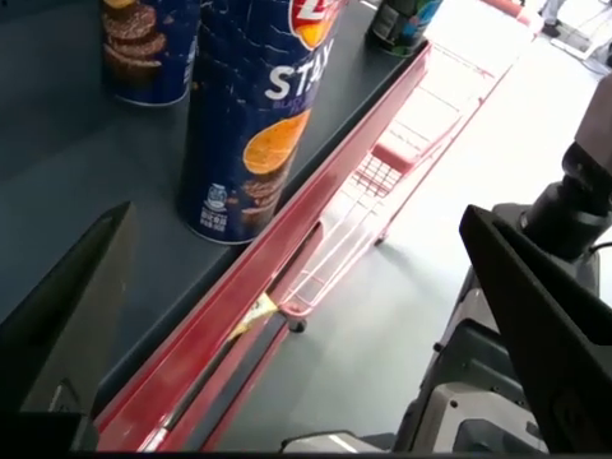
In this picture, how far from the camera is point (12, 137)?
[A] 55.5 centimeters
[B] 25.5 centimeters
B
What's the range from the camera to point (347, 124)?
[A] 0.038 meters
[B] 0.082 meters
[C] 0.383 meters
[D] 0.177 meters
C
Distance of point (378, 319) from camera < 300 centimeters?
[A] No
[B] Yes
B
